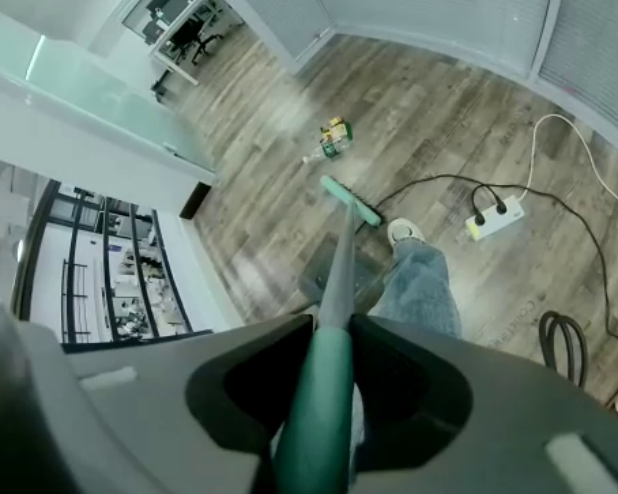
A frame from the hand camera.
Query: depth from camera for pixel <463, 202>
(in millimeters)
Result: 579 mm.
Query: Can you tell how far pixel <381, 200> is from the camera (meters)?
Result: 0.737 m.
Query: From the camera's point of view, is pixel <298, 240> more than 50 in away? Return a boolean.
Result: False
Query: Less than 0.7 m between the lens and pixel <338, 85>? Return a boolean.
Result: False
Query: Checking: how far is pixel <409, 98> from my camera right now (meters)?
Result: 0.699 m.
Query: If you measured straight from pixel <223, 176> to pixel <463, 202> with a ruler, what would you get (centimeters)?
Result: 135.2 cm.
